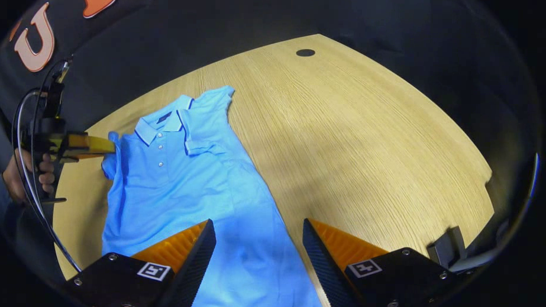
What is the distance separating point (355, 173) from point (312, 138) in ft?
0.281

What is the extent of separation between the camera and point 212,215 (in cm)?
22.6

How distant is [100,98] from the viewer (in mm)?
405

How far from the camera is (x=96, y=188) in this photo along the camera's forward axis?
0.277 meters

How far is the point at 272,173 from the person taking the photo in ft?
0.828

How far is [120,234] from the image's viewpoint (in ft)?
0.698

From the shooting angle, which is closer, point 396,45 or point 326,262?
point 326,262

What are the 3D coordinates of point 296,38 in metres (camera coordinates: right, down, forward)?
(0.086, -0.419, 0.509)

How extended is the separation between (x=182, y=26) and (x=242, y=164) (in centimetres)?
44.8

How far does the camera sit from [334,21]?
46.3cm

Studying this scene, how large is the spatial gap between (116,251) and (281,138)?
1.149 feet

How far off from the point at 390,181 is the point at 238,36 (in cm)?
54.5

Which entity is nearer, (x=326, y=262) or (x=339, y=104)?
(x=326, y=262)

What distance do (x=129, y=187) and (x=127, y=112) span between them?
0.324 meters

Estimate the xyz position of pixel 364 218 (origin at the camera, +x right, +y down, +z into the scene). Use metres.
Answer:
(0.110, 0.089, 0.196)

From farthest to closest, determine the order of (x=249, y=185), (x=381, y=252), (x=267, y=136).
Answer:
(x=267, y=136) > (x=249, y=185) > (x=381, y=252)

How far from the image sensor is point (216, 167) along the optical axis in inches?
10.55

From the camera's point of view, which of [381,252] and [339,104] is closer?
[381,252]

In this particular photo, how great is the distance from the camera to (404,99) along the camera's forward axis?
289mm

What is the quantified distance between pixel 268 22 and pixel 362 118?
42.4 cm

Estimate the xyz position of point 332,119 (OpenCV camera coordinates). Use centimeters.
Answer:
(9.7, -6.0, 29.1)

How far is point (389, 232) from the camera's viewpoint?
17.8 centimetres

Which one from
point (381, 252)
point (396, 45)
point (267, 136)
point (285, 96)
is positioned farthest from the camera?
point (396, 45)
